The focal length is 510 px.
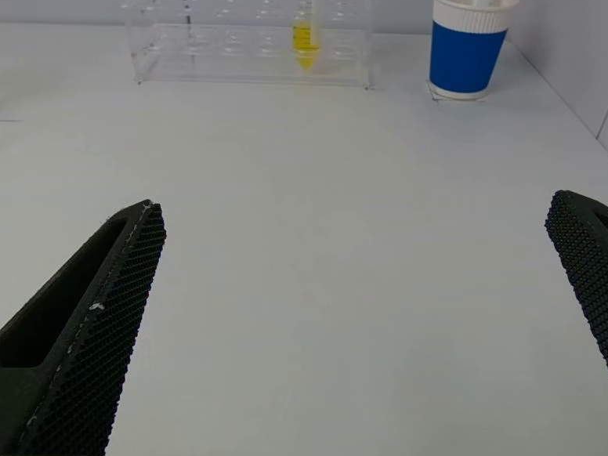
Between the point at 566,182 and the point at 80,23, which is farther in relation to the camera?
the point at 80,23

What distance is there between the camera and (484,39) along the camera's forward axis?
1.488ft

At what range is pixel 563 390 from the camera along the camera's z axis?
242 millimetres

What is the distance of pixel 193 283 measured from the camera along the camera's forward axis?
0.30 m

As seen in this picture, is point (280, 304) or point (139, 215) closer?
point (139, 215)

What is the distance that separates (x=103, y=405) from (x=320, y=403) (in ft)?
0.53

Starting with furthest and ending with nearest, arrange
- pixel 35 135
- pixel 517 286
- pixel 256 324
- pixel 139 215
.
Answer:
1. pixel 35 135
2. pixel 517 286
3. pixel 256 324
4. pixel 139 215

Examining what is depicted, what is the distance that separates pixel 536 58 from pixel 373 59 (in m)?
0.18

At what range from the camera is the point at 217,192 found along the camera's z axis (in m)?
0.37

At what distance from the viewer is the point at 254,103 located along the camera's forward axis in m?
0.48

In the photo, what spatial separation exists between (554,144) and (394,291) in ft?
0.79

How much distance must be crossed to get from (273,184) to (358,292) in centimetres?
12.2

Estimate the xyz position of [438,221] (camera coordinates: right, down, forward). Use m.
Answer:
(0.092, -0.004, 0.347)

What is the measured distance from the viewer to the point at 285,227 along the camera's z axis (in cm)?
33.9

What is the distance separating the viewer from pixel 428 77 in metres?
0.54

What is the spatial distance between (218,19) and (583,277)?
2.089ft

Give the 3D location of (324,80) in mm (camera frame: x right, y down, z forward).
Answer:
(22, -152, 527)

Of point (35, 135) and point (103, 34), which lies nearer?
point (35, 135)

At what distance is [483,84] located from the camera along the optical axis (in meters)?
0.49

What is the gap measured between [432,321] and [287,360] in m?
0.08

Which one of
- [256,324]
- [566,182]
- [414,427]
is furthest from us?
[566,182]

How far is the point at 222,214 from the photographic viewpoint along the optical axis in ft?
1.15

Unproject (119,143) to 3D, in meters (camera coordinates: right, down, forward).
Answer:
(-0.151, -0.069, 0.421)
